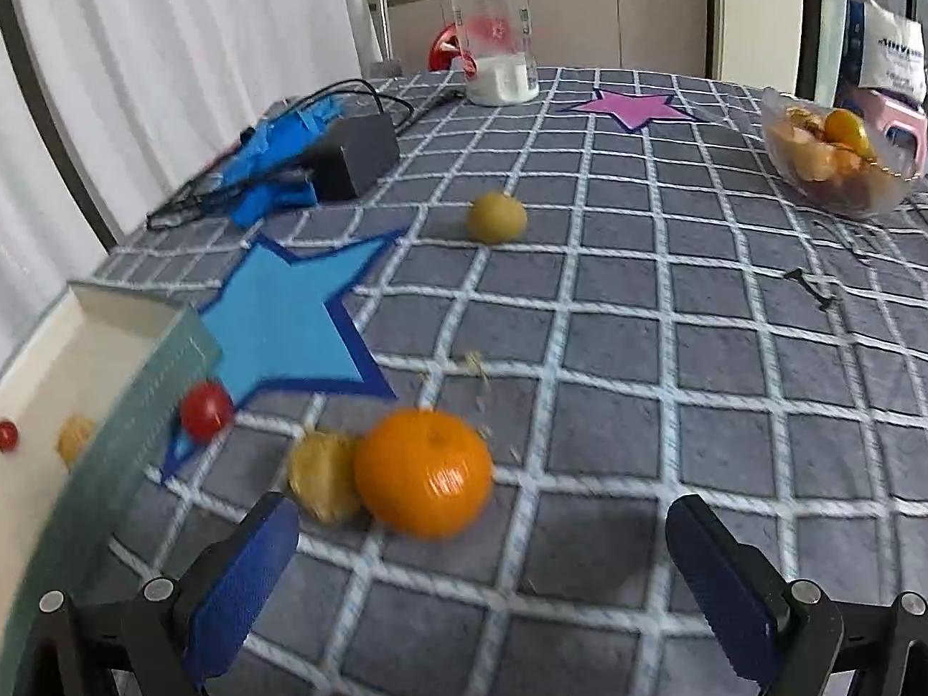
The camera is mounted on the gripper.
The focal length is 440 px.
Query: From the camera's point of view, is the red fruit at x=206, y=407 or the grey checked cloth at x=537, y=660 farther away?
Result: the red fruit
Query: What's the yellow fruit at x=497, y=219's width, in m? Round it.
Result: about 0.03m
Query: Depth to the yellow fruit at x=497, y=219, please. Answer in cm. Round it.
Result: about 19cm
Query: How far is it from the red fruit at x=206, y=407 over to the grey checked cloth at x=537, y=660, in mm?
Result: about 144mm
